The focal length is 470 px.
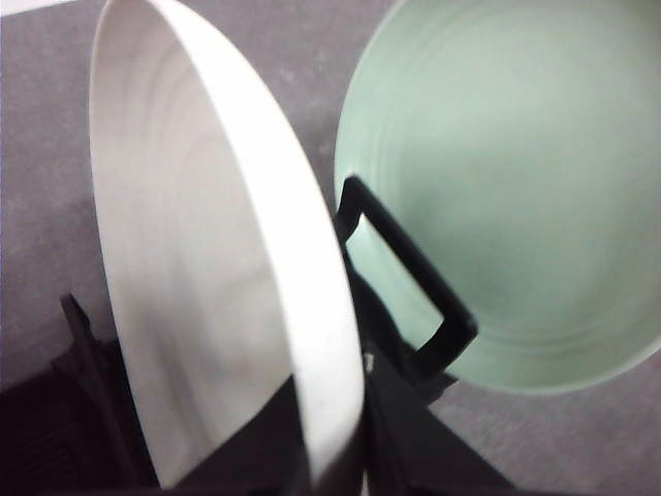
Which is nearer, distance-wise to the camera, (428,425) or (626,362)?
(428,425)

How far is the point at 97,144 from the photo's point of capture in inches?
8.43

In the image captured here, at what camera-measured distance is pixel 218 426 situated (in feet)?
0.65

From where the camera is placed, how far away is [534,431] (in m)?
0.27

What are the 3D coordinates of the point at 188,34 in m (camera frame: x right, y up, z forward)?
(-0.030, 0.041, 0.091)

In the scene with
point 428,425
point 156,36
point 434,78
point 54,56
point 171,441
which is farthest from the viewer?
point 54,56

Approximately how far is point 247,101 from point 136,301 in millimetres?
180

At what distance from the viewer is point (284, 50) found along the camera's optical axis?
1.408 ft

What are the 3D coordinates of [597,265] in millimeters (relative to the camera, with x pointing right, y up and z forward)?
(114, -8, 212)

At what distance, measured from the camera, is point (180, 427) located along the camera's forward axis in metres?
0.22

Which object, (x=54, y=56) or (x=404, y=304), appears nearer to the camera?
(x=404, y=304)

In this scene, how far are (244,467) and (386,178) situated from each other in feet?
0.74

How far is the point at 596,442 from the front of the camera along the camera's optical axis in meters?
0.27

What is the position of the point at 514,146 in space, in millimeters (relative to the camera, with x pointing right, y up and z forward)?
(85, 50, 233)

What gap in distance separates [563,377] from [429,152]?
0.444 ft

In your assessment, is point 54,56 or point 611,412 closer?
point 611,412

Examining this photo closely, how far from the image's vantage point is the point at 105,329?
0.908 feet

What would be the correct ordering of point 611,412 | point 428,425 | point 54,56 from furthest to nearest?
point 54,56
point 611,412
point 428,425

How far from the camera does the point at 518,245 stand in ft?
0.78

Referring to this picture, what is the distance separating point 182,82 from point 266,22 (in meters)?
0.33

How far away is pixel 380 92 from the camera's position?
0.27 metres

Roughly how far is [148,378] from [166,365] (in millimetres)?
13

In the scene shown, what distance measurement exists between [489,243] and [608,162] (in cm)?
6.9
